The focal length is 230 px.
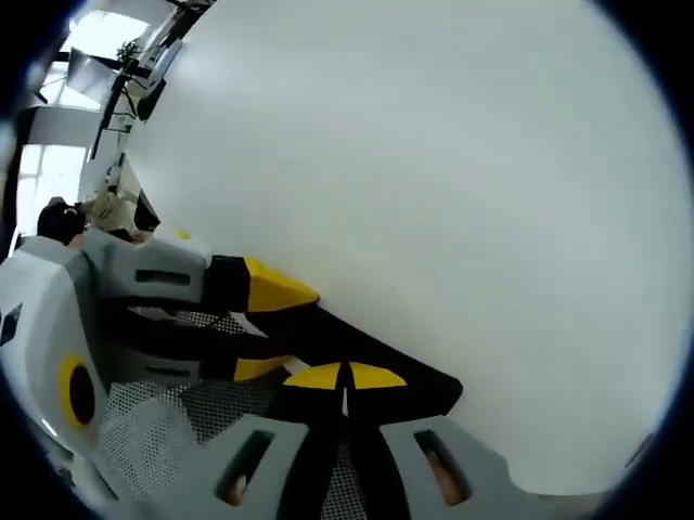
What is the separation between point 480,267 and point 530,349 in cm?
6.6

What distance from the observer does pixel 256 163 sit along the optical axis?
0.515ft

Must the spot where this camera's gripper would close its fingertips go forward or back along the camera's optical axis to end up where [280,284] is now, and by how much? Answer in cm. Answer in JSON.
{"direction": "back", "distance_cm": 2.1}

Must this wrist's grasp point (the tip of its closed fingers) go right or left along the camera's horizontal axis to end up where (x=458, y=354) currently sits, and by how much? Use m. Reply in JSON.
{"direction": "right", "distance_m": 0.055}

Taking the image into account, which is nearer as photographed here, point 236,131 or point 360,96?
point 360,96

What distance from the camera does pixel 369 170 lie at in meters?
0.127

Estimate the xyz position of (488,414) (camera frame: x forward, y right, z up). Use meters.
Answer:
(0.107, 0.098, -0.107)

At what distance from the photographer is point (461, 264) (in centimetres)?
11.3

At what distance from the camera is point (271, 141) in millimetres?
151

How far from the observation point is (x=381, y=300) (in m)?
0.131

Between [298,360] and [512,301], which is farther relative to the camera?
[298,360]

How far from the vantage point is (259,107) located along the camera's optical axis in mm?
154

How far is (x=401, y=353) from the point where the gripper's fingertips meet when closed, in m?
0.022

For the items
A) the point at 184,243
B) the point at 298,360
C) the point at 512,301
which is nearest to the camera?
the point at 184,243

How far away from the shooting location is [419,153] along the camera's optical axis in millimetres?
116

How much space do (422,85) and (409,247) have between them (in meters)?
0.107

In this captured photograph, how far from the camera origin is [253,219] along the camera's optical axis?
160 mm

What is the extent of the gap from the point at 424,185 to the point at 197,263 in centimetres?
11.9

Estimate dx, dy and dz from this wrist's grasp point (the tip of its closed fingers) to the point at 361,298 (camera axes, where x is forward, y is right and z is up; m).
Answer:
(0.007, -0.002, 0.032)

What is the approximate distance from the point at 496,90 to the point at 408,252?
0.125 meters

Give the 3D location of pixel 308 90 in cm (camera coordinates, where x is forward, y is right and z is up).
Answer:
(13.7, -2.8, 12.8)

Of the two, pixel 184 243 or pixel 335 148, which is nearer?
pixel 184 243

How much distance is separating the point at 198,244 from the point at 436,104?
0.150 metres

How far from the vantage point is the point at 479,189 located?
0.106m

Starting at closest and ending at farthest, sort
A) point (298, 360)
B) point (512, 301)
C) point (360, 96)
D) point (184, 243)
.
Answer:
1. point (184, 243)
2. point (512, 301)
3. point (360, 96)
4. point (298, 360)

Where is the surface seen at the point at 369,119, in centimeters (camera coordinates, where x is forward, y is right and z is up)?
(12.4, 1.5, 8.8)

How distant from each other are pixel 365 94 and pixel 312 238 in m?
0.104
